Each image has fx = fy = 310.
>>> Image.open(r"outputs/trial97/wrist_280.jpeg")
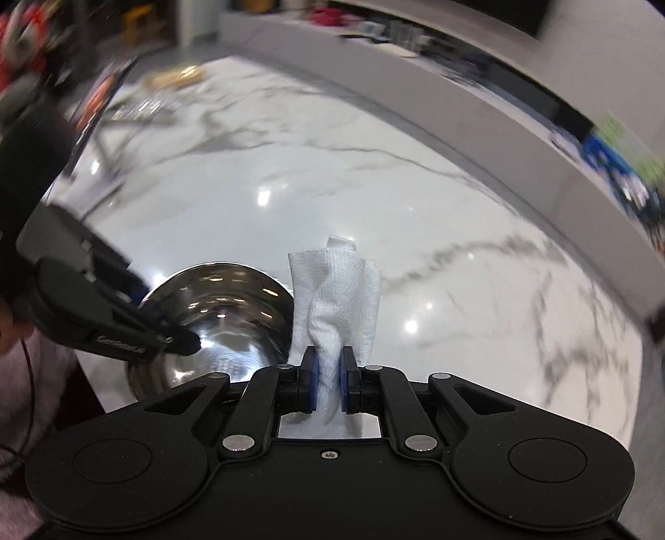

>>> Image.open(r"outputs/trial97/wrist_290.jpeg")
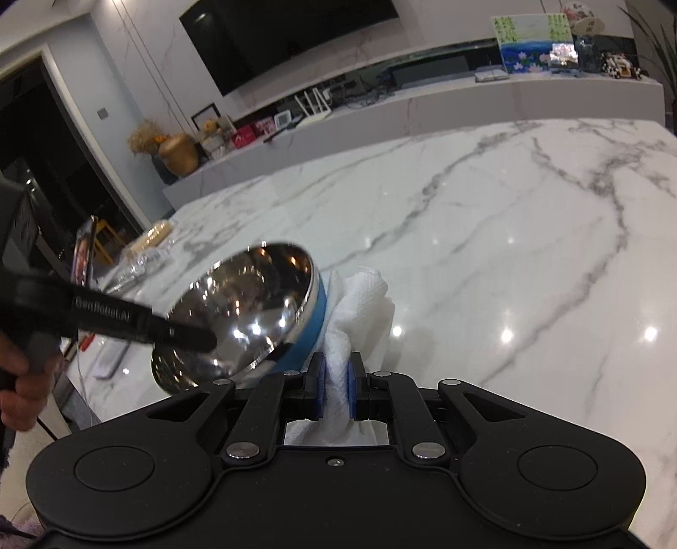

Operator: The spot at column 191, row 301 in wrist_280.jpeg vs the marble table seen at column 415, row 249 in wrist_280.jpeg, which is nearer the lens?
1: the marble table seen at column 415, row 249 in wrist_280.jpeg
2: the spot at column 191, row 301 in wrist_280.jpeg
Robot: 2
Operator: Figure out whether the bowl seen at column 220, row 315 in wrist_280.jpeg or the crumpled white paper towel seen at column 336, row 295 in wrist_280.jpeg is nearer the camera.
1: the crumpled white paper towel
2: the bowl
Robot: 1
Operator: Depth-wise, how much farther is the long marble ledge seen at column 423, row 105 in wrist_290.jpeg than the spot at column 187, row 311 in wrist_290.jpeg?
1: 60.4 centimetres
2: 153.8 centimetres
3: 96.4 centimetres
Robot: 3
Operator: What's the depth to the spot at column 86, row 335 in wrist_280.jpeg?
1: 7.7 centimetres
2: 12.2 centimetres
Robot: 2
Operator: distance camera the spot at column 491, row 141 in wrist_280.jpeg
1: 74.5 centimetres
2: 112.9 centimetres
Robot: 2
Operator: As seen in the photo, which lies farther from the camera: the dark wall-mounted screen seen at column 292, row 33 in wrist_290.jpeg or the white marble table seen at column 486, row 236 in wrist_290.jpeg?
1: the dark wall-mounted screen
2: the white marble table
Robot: 1
